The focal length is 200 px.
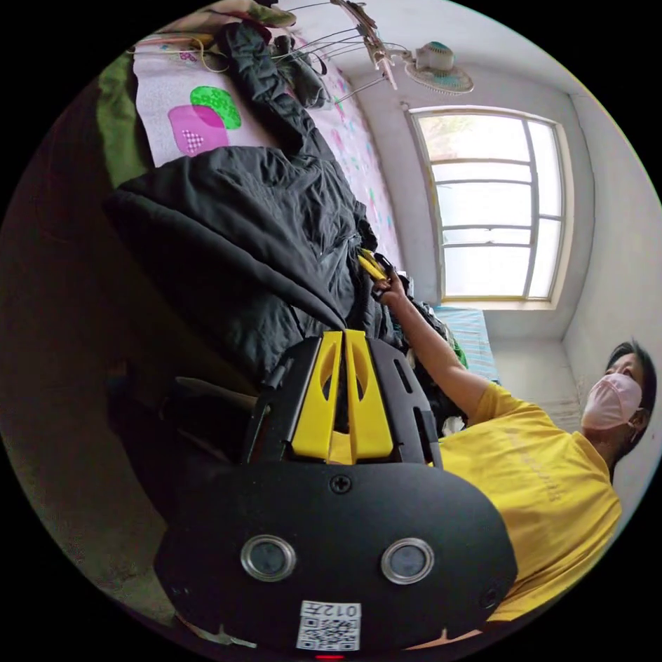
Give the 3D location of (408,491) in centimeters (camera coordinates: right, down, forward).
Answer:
(2.2, 4.5, 4.2)

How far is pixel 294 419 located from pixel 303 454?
1.4 centimetres

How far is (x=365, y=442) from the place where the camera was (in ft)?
0.21

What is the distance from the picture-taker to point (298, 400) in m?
0.08

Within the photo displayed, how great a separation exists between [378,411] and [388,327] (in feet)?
2.37

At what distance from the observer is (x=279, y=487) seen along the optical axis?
0.04 metres

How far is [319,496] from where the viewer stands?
42 mm

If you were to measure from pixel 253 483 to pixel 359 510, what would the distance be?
31 millimetres

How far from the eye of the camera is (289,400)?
0.08 m

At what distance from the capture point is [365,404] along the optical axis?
76 millimetres

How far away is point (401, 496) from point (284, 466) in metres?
0.04

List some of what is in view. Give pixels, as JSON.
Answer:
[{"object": "wall fan", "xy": [434, 63]}, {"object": "black padded jacket", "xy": [241, 224]}, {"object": "pink patterned sheet", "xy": [198, 122]}, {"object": "yellow shirt", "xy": [535, 477]}, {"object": "window", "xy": [493, 203]}]

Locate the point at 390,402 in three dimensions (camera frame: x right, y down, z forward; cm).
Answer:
(2.5, 2.9, 7.5)

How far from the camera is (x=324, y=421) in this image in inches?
2.76

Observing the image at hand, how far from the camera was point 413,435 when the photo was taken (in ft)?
0.21
